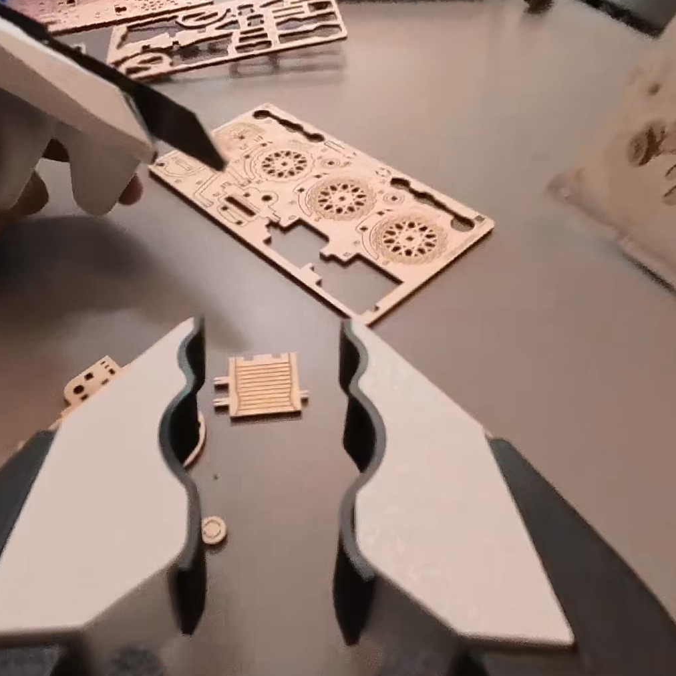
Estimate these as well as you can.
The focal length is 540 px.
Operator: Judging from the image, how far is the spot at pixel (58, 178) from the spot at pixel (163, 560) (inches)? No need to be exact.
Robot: Around 11 inches, point to point.
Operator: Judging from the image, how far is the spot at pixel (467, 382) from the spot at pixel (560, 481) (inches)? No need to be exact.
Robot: Around 2 inches, point to point.
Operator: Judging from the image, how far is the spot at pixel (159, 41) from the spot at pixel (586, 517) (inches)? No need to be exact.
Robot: Around 16 inches, point to point.
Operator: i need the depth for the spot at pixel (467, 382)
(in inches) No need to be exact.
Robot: 8 inches, roughly.
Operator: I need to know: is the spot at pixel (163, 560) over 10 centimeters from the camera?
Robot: nope
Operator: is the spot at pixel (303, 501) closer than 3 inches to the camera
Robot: nope
